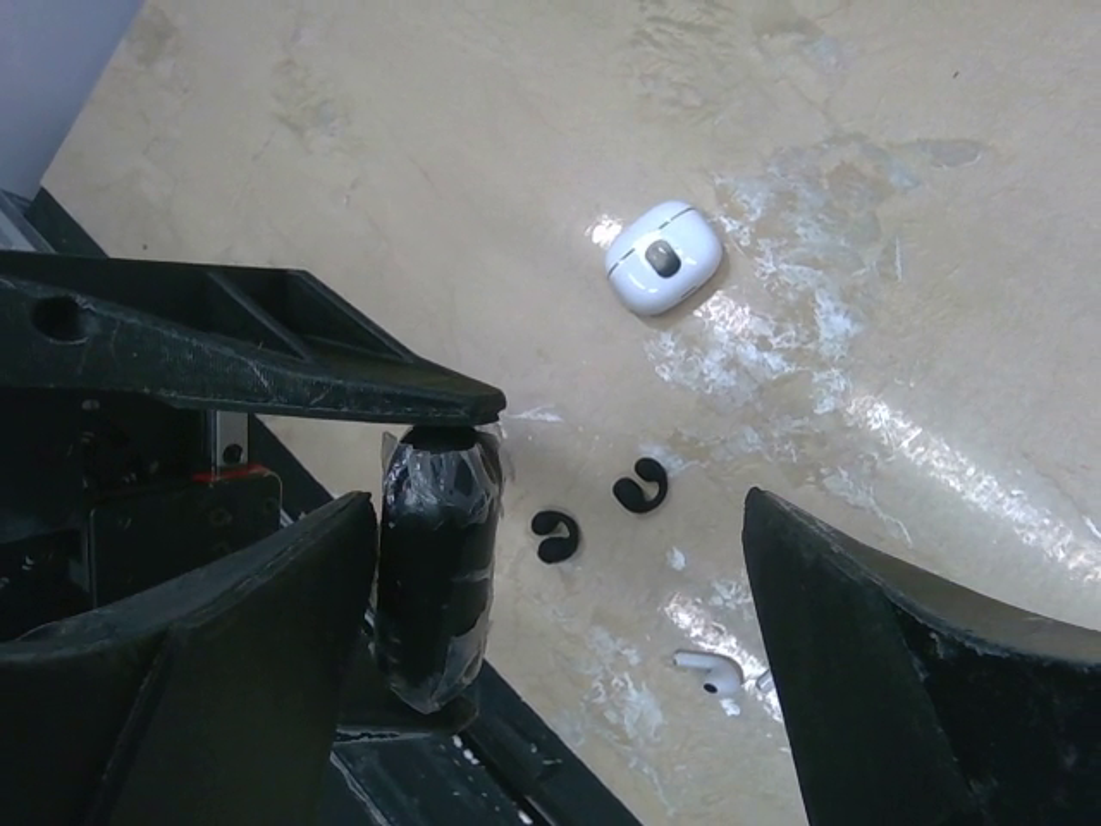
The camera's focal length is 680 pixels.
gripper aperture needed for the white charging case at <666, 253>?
5.3 centimetres.
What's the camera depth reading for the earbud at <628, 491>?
32.6 centimetres.
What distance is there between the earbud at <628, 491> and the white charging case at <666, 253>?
11.4 centimetres.
